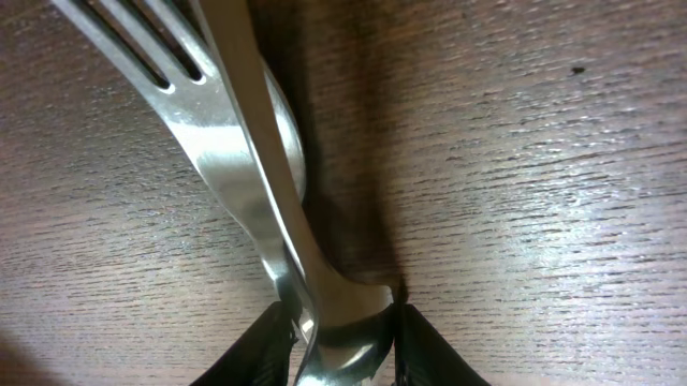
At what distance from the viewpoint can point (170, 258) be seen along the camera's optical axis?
10.0 cm

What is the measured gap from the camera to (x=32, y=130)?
0.265ft

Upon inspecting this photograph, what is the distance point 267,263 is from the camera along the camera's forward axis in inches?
3.53

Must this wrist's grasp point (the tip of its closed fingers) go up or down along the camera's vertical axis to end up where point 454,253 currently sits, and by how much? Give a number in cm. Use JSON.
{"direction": "up", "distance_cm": 2.0}

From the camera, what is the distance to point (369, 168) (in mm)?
73

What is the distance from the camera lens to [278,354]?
0.258 feet

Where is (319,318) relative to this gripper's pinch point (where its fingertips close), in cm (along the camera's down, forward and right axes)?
(-0.3, -0.8, -0.5)

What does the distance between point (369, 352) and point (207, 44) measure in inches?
3.14

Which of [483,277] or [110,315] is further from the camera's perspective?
[110,315]

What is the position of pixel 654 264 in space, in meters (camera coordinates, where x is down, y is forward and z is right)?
(0.016, 0.076, 0.069)

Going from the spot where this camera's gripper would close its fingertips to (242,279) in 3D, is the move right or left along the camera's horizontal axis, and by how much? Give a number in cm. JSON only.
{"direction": "left", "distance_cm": 2.8}

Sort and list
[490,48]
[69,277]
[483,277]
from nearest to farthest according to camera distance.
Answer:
[490,48] → [483,277] → [69,277]

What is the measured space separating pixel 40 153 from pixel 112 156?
0.02 m

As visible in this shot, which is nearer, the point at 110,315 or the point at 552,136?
the point at 552,136

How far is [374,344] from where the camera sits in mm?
90

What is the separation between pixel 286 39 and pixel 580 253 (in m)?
0.08

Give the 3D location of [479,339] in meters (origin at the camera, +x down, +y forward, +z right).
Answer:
(0.043, 0.100, 0.040)

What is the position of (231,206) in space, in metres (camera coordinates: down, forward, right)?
(0.003, 0.080, -0.025)

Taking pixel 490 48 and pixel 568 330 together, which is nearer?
pixel 490 48

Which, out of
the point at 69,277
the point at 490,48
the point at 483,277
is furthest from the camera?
the point at 69,277

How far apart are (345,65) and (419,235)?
4.2 cm

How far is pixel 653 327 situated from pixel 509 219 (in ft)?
0.17

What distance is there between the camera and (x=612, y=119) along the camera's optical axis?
0.197 ft

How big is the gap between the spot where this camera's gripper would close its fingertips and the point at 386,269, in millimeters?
20

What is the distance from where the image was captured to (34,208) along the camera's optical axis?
0.318 feet

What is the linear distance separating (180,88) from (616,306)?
0.11 meters

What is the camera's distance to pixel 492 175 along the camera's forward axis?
70 millimetres
